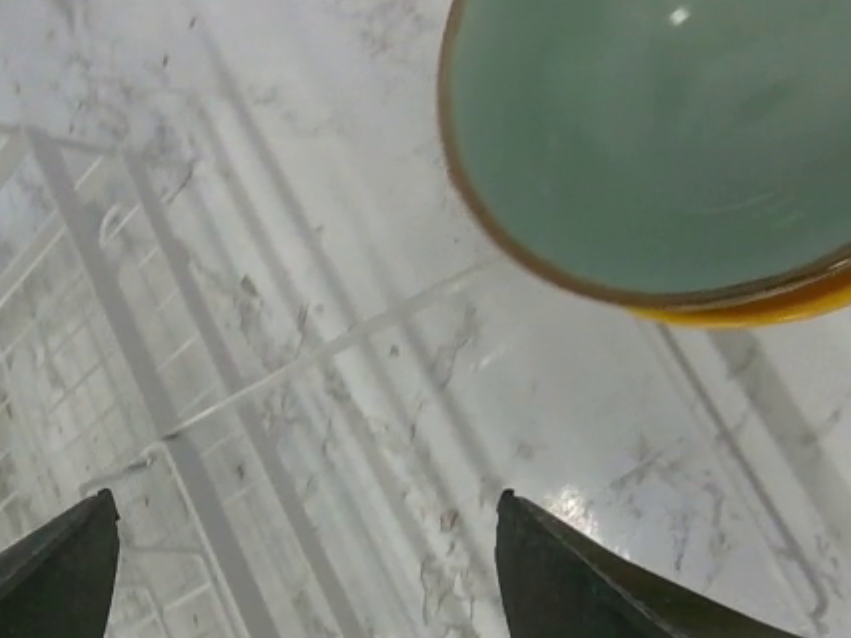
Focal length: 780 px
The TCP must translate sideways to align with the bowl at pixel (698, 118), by 0.113 m right.
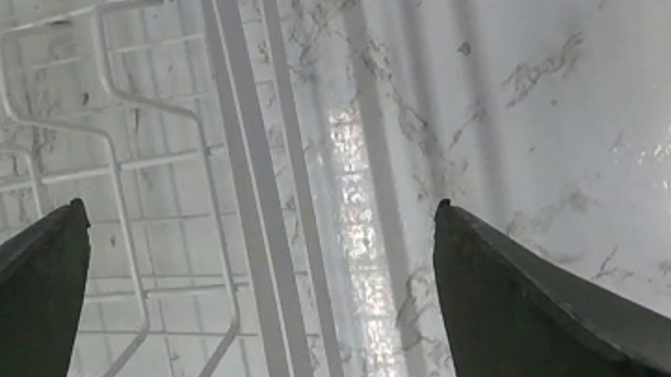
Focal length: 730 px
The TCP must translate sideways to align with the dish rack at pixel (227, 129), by 0.010 m left.
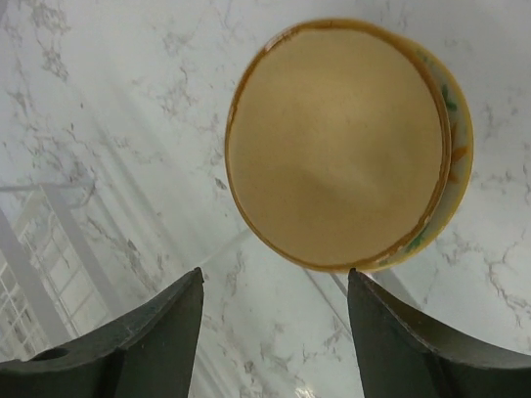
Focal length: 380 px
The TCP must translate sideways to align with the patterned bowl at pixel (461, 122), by 0.080 m right.
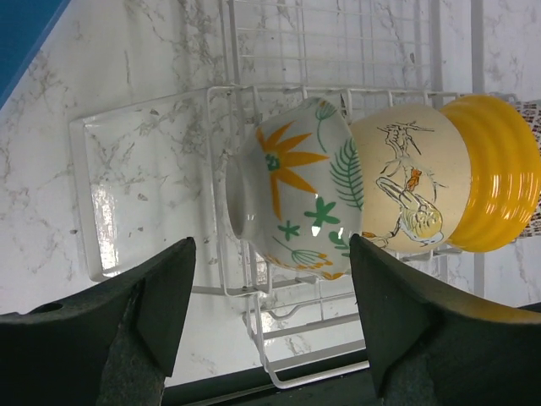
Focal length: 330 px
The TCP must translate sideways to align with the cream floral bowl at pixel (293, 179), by 0.011 m right.
